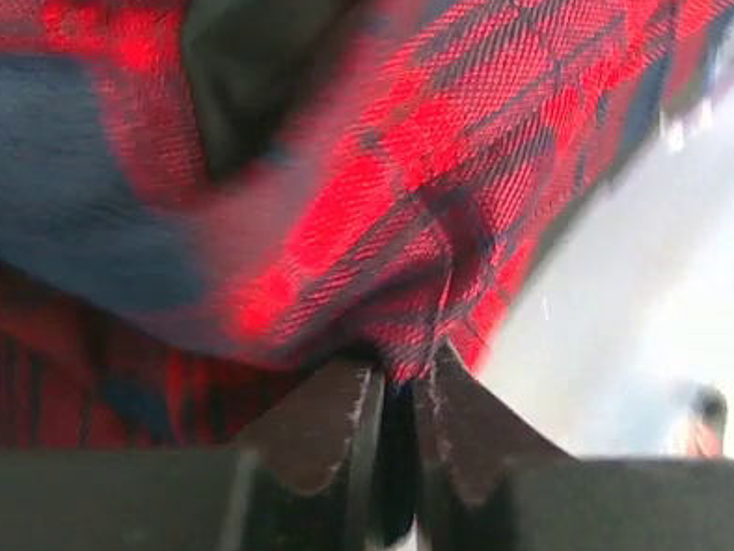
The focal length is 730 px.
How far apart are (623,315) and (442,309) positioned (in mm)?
366

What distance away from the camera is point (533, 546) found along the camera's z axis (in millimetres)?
41

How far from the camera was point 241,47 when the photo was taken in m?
0.167

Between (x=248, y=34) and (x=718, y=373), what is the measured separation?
2.201 ft

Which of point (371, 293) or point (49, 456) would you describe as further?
point (371, 293)

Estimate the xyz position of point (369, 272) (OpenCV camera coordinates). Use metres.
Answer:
(0.001, -0.001, 0.135)

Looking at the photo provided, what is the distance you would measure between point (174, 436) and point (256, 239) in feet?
0.150

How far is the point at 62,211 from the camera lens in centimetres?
12.6

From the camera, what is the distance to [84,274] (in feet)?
0.425

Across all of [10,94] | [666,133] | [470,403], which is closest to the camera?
[470,403]

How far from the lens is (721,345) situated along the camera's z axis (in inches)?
26.92

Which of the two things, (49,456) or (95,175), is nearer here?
(49,456)

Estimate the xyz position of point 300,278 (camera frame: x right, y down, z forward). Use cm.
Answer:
(-1.1, 0.0, 12.8)

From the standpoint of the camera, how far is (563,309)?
0.398 meters

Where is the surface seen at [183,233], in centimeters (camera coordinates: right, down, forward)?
(-3.1, -0.7, 12.6)

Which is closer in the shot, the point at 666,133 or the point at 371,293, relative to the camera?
the point at 371,293

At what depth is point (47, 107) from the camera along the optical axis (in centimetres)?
12.4

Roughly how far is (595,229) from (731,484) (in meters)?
0.380

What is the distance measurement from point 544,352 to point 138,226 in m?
0.306

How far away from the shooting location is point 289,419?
0.090 m

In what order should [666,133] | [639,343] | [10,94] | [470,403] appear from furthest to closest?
1. [639,343]
2. [666,133]
3. [10,94]
4. [470,403]

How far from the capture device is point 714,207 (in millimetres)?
542

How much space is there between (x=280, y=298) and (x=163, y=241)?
0.073 feet
